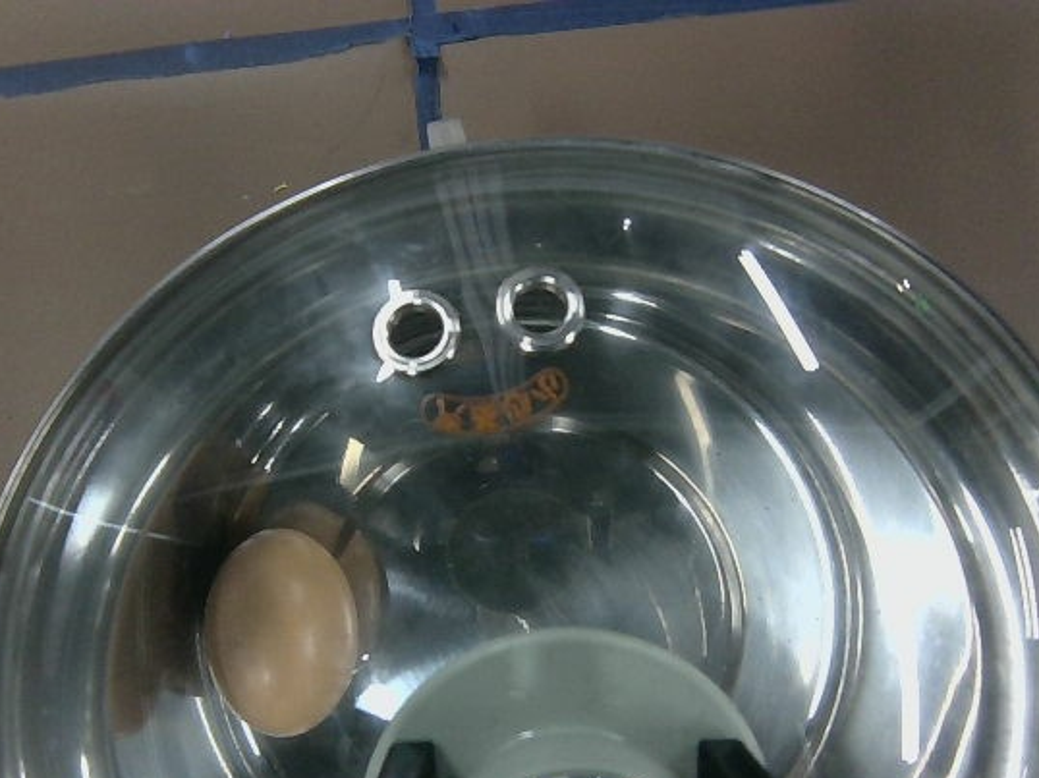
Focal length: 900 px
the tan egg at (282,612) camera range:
24.5 cm
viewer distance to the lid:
27.0 cm
